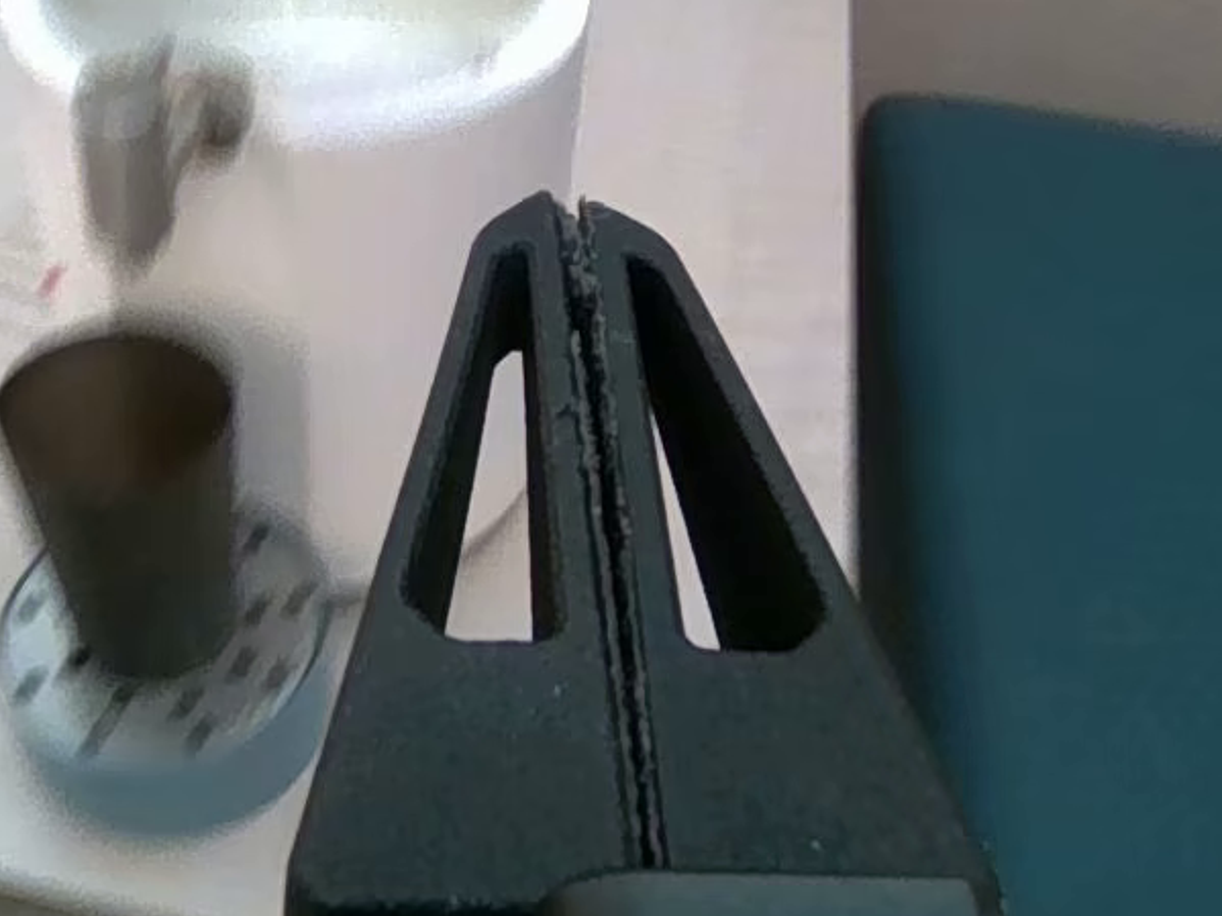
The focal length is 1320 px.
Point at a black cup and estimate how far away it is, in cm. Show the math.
Position in the image: (109, 417)
Opposite edges: (112, 331), (112, 672)
Apparent size = 672 - 331 = 341 px
True size ~ 11.8 cm
Depth = focal length * true size / apparent size = 1320 * 11.8 / 341 = 45.7 cm
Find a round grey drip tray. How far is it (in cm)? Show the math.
Position in the image: (172, 753)
Opposite edges: (11, 722), (324, 646)
Apparent size = sqrt((324 - 11)**2 + (722 - 646)**2) = 322 px
True size ~ 11.1 cm
Depth = focal length * true size / apparent size = 1320 * 11.1 / 322 = 45.5 cm
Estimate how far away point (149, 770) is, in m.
0.443
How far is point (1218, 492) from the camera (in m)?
1.030
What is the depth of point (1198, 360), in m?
1.152
